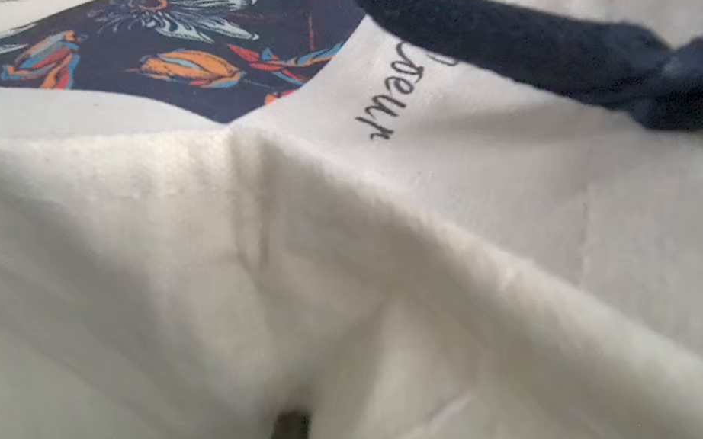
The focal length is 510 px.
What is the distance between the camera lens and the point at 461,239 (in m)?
0.067

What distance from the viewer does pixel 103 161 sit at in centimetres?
7.7

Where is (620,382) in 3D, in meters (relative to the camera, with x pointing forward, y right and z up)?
(0.058, 0.027, -0.015)

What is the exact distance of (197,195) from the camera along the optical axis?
81 millimetres

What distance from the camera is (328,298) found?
0.080 metres

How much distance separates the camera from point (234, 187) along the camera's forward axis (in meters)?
0.081

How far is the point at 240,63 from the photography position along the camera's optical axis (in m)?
0.146

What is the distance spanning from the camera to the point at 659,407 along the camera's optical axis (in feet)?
0.186

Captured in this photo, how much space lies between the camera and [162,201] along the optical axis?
8.0 cm

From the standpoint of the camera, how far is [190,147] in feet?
0.259
